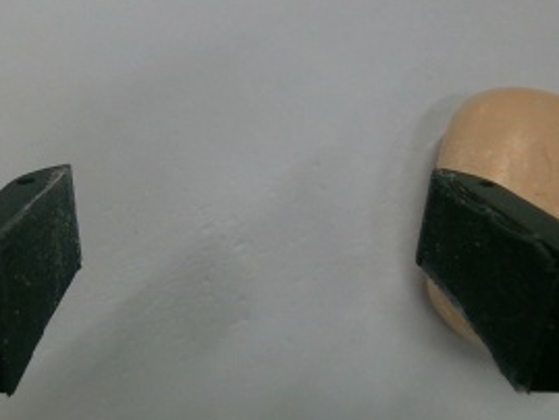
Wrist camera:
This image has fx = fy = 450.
1. From where the camera stands, is pixel x=387, y=200 or pixel x=215, y=333 closer?
pixel x=215, y=333
2. From where the camera stands, is pixel x=400, y=227 or pixel x=67, y=396 closer?
pixel x=67, y=396
3. How far is it from pixel x=400, y=227 over to pixel x=123, y=134? Use cm. Round it.
10cm
4. i need the depth for pixel x=233, y=238
Use cm. Round it.
15cm
5. How far is pixel x=387, y=258 from me, looking through this camera? Use cm. Round it.
16cm
6. Can you tell if pixel x=123, y=134 is more than 38cm away from the camera?
no
